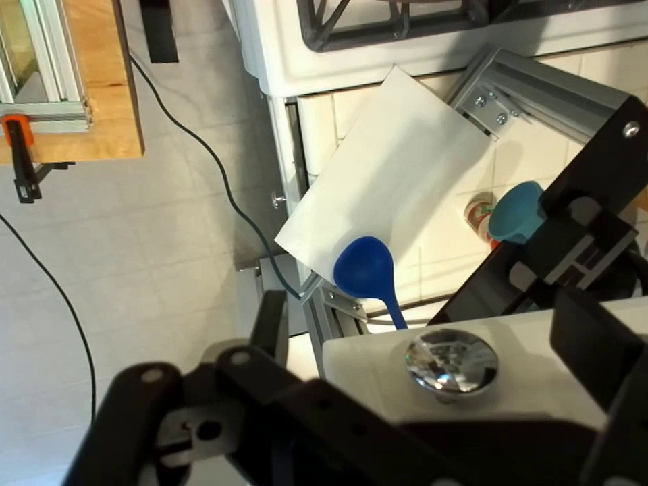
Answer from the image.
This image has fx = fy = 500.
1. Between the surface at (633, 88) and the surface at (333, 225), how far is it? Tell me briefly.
Around 45.7 cm, point to point.
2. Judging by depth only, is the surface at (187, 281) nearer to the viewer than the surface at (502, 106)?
No
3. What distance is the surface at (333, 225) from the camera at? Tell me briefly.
66.5 cm.
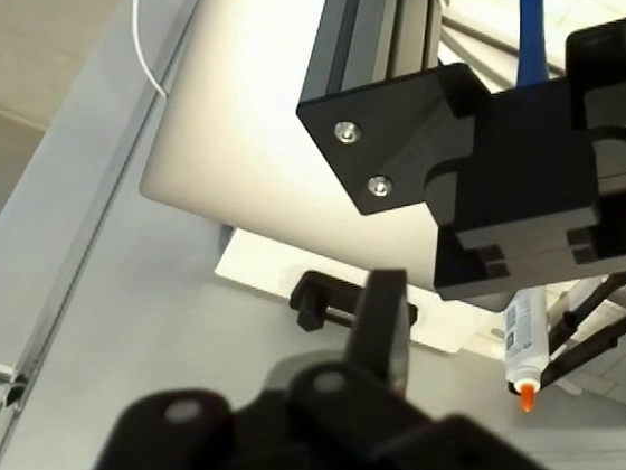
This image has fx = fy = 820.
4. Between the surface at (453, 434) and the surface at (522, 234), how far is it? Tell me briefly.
Around 23.0 cm, point to point.
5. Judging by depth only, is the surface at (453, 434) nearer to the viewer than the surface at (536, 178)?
Yes
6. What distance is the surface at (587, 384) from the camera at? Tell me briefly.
99.1 cm.
